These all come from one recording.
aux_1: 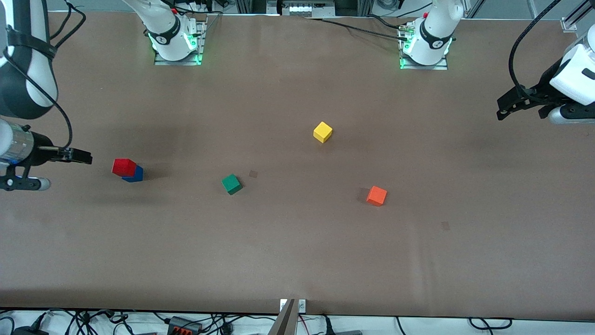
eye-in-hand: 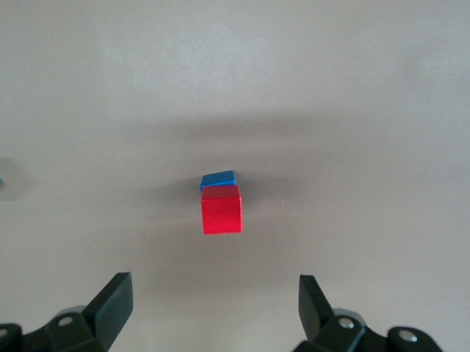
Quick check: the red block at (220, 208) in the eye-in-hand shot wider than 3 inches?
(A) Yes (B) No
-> (B)
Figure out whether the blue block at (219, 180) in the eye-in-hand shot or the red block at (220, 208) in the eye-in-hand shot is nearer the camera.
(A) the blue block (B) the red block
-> (B)
